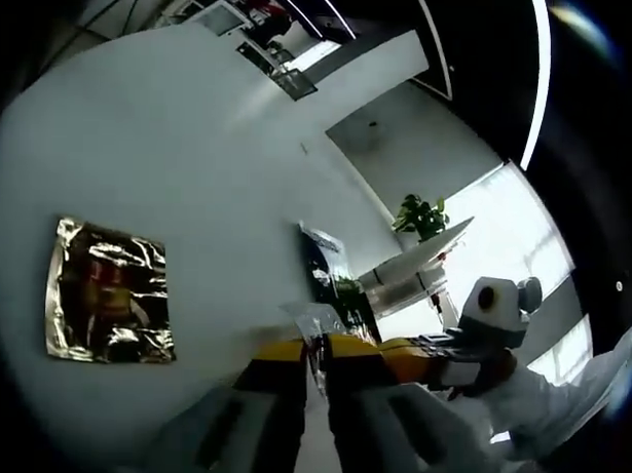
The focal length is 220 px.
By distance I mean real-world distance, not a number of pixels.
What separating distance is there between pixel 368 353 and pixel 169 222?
128mm

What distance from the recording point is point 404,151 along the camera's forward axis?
2.797 m

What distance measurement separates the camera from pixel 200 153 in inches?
6.33

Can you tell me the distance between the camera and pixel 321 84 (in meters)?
2.263

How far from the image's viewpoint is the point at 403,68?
2164 mm

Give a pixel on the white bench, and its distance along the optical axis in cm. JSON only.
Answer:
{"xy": [189, 144], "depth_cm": 15.2}

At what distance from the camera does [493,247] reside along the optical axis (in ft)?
6.391

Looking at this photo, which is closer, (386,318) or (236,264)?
(236,264)

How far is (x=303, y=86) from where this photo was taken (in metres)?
1.772

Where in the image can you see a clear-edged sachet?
[318, 320]

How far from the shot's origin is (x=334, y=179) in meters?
0.551

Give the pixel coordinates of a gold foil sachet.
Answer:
[110, 289]

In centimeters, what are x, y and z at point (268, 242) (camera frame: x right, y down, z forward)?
(-4.0, 0.5, 18.1)

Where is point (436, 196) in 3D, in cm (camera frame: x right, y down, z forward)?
(154.3, -51.5, 244.8)

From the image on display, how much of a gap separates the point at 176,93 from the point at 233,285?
0.711 ft

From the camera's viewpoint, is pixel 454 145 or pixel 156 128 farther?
pixel 454 145

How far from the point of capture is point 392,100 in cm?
309.4

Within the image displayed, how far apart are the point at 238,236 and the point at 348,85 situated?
118.01 inches

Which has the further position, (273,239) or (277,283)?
(273,239)

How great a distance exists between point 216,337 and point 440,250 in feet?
0.848
